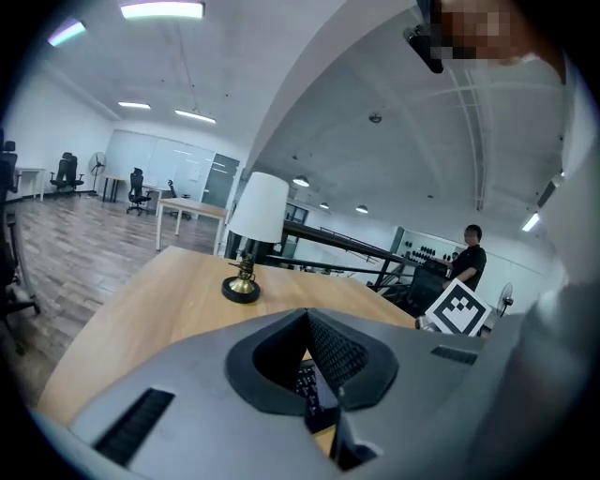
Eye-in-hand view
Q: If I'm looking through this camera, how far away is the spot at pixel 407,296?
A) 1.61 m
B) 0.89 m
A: A) 1.61 m
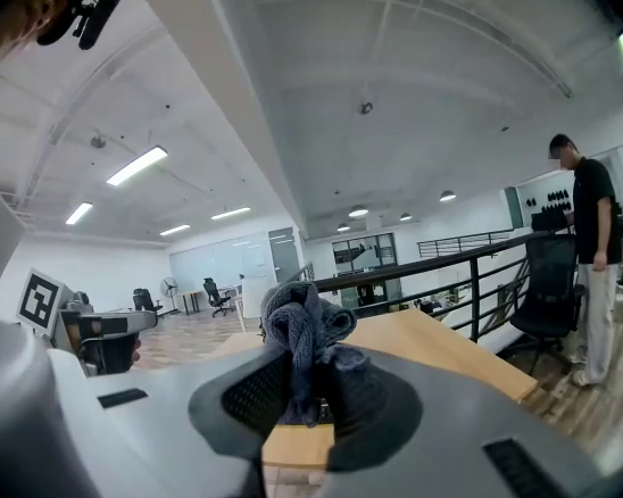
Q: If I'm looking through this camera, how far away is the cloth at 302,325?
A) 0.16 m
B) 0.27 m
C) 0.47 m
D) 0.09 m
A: D) 0.09 m
